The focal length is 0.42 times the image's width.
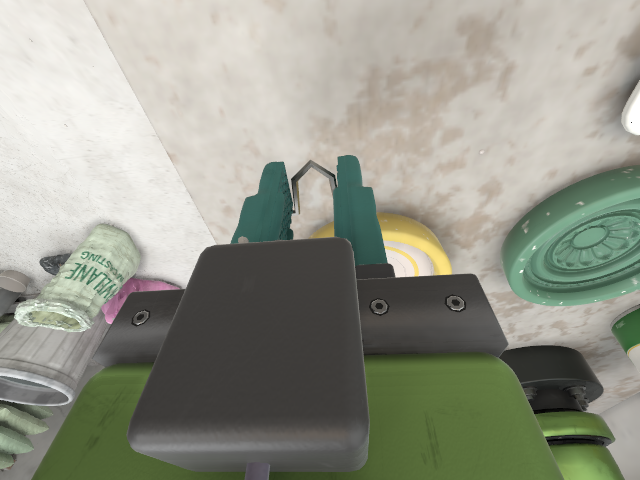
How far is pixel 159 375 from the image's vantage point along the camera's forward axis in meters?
0.040

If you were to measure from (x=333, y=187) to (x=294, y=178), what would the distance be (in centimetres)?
2.1

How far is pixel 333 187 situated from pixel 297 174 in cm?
2.0

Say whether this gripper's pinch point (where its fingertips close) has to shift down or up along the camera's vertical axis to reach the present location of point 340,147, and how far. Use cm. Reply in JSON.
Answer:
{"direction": "up", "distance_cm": 3.2}

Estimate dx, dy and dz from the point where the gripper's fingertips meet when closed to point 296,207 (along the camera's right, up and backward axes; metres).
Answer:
(-0.010, -0.013, -0.009)

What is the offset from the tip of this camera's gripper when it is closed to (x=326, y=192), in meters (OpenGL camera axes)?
(0.008, 0.006, -0.069)

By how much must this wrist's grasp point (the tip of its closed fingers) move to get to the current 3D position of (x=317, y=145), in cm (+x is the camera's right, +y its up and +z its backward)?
(0.2, 3.3, -4.2)

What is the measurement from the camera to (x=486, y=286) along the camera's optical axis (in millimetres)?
305

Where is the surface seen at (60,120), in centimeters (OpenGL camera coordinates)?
(-97.2, 44.8, -107.3)

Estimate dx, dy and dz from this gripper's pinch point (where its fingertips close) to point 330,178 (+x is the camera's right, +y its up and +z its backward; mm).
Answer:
(9, 1, 5)

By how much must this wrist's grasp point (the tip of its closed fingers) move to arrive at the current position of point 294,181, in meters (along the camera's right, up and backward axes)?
(-0.010, -0.001, 0.003)

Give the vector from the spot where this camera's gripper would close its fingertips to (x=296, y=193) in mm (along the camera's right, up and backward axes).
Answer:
(-10, -6, -2)

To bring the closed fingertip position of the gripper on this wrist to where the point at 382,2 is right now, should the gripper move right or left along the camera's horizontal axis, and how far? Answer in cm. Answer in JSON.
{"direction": "right", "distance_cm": 3.5}

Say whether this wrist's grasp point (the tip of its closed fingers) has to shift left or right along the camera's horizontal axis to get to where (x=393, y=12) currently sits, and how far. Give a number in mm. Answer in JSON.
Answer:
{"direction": "right", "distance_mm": 41}

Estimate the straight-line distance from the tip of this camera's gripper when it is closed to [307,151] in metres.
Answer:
0.055

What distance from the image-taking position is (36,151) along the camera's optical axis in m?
1.163

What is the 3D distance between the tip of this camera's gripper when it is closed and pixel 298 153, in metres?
0.056

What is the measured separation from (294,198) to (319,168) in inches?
0.92

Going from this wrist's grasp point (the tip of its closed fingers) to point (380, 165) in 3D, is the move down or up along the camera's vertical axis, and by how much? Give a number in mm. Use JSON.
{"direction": "up", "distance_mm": 22}

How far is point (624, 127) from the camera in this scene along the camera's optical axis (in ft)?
0.561
